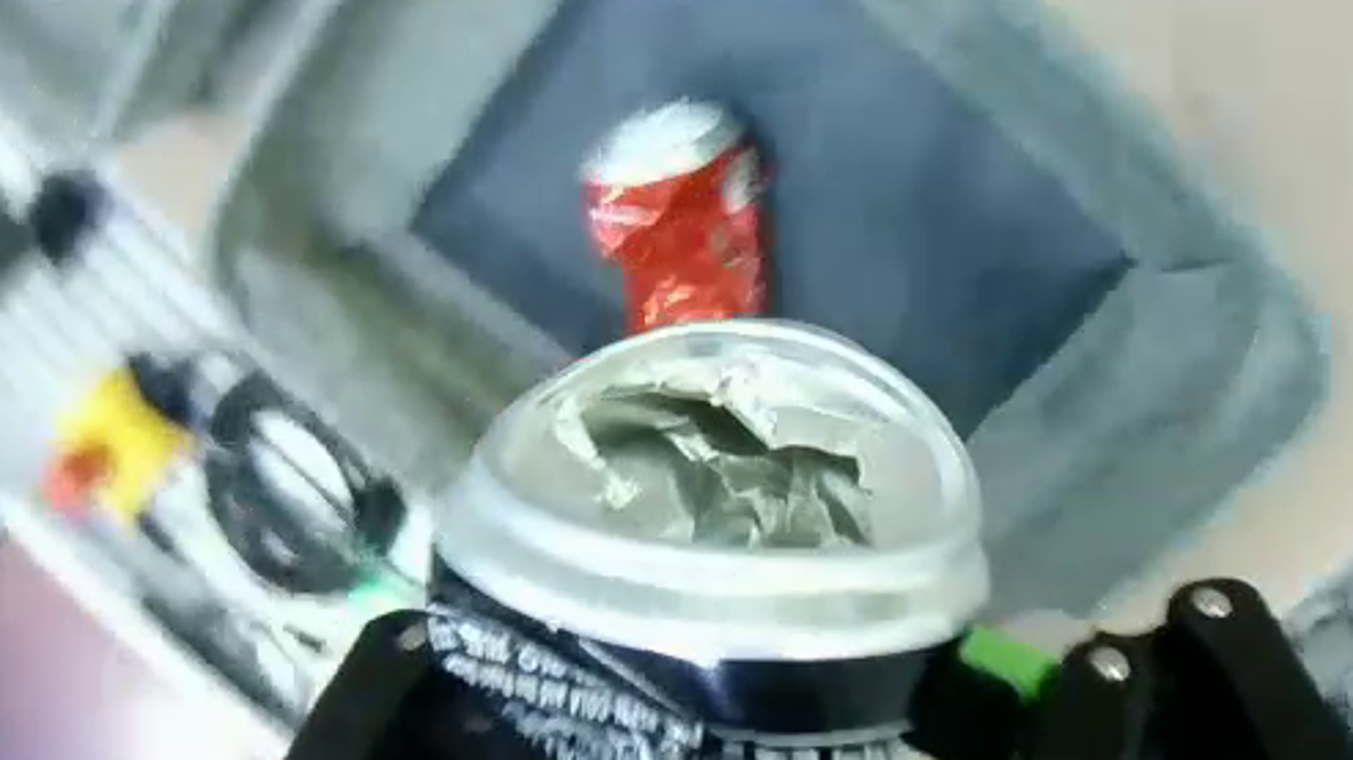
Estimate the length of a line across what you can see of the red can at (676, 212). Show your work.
Physical span ≈ 5.5 cm
Edges: (589, 226), (763, 200)
Span in the image = √((763 − 589)² + (226 − 200)²) = 176 px
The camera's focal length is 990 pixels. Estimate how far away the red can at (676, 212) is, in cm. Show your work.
Depth = focal length × physical span / span in the image = 990 × 5.5 / 176 = 30.9 cm
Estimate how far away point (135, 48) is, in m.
0.238
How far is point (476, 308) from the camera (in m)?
0.346
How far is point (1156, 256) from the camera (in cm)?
31.7
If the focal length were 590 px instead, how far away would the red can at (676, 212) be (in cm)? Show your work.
Depth = focal length × physical span / span in the image = 590 × 5.5 / 176 = 18.4 cm
